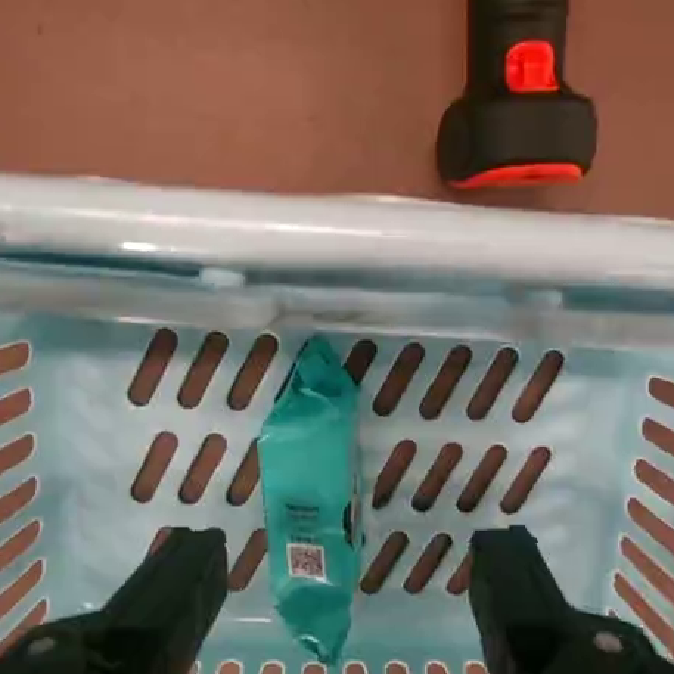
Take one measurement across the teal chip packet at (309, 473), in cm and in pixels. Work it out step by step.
Physical span ≈ 12.9 cm
Endpoints: (302, 348), (321, 660)
Span in pixels = √((321 − 302)² + (660 − 348)²) = 313 px
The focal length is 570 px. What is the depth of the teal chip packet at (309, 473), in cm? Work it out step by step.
Distance from the camera = focal length × physical span / span in pixels = 570 × 12.9 / 313 = 23.5 cm
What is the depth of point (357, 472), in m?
0.253
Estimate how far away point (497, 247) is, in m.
0.076
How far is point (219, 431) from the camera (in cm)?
26.1
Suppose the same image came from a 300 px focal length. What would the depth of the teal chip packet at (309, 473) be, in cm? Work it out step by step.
Distance from the camera = focal length × physical span / span in pixels = 300 × 12.9 / 313 = 12.4 cm
